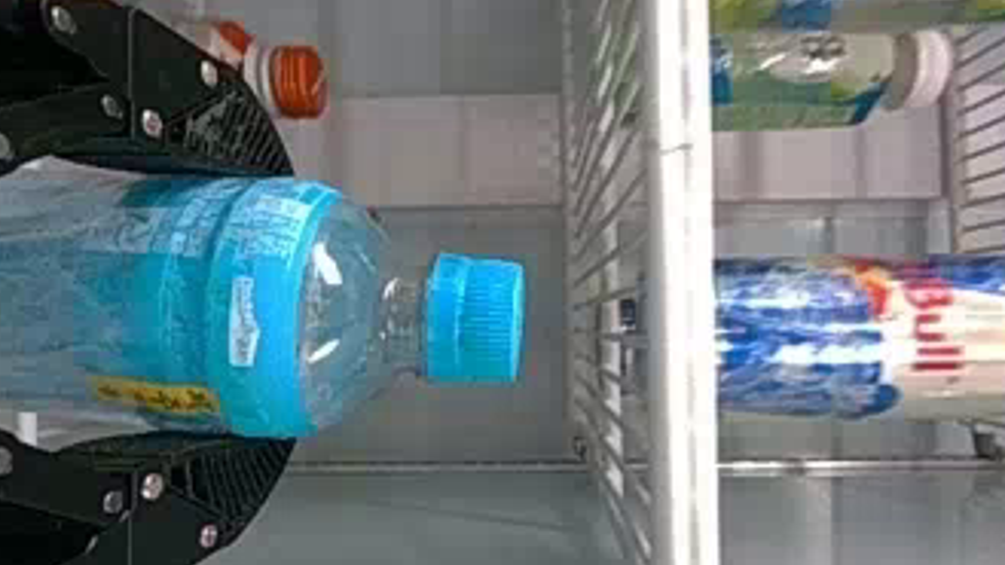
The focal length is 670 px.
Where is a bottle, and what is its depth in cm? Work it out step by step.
Location: (203, 306)
Endpoints: (238, 432), (244, 181)
Apparent size = √((244 − 238)² + (432 − 181)²) = 251 px
True size ≈ 5.8 cm
Distance = focal length × true size / apparent size = 670 × 5.8 / 251 = 15.5 cm
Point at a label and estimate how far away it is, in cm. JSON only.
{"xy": [184, 401], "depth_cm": 15.0}
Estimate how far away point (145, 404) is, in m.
0.15
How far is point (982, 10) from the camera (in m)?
0.23
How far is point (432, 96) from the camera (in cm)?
51.1
